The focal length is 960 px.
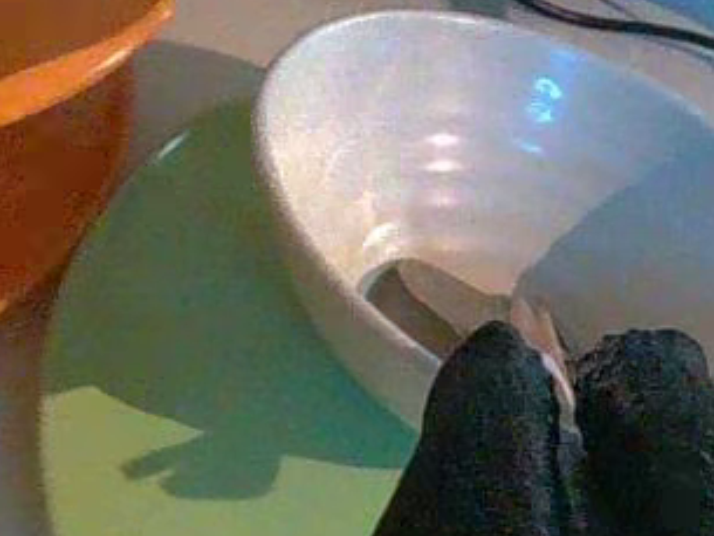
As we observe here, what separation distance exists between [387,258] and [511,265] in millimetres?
38

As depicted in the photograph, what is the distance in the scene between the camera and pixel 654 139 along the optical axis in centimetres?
26.4

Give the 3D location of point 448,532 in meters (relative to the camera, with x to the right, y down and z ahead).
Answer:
(0.006, 0.018, 0.065)

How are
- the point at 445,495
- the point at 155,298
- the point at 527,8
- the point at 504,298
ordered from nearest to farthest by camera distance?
1. the point at 445,495
2. the point at 155,298
3. the point at 504,298
4. the point at 527,8

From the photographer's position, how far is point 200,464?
208 millimetres

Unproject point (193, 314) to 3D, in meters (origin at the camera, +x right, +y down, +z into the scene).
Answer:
(-0.038, 0.011, 0.231)

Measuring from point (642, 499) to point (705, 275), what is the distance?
0.198 meters

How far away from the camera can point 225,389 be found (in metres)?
0.222

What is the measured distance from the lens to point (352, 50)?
0.771 ft

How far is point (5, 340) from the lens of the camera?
226 millimetres

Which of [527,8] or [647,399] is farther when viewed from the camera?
[527,8]

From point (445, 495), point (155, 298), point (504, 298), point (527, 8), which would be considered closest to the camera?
point (445, 495)

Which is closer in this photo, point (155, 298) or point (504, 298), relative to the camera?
point (155, 298)

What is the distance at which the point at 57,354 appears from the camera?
0.215 m

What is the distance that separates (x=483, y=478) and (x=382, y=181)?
189 mm

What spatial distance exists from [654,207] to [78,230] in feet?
0.506

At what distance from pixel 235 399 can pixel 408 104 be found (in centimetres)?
9.0

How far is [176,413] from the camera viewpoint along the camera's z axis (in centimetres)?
21.4

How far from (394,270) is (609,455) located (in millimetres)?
181

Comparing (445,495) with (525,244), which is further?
(525,244)

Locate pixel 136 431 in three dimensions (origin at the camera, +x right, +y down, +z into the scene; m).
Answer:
(-0.046, 0.035, 0.208)

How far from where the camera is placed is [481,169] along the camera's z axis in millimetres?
266

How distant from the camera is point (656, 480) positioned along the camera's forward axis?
0.066 meters
